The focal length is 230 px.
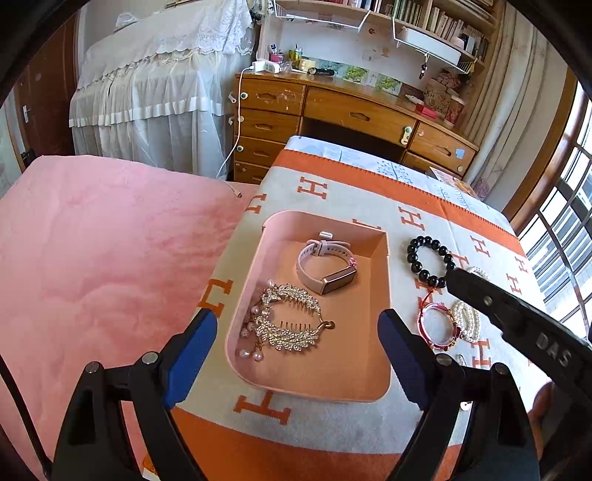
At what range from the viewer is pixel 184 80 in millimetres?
737

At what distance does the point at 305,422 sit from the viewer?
0.15 metres

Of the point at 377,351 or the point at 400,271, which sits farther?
the point at 400,271

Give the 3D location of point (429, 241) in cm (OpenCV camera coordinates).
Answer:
(20.3, -1.5, 30.2)

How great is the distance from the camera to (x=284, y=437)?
0.467ft

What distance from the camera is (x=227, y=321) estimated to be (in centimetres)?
20.2

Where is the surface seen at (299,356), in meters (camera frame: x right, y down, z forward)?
(0.004, 0.095, 0.191)

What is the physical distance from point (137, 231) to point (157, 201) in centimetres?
9.9

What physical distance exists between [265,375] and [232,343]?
4.2 cm

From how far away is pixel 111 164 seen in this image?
1.817 ft

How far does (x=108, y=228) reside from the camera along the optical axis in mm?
401

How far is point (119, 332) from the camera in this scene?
0.916 ft

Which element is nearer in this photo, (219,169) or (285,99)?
(285,99)

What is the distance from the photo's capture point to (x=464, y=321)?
231mm

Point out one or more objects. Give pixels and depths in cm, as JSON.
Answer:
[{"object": "gold rhinestone hair comb", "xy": [287, 320], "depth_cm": 21.2}, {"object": "orange-and-cream blanket", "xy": [333, 192], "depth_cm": 35.3}, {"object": "pale pink smartwatch", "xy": [326, 266], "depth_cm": 25.6}, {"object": "shallow pink tray", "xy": [385, 259], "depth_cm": 22.2}]

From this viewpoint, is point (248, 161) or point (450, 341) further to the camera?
point (248, 161)

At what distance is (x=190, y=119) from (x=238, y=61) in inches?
15.76

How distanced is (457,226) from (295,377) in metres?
0.39
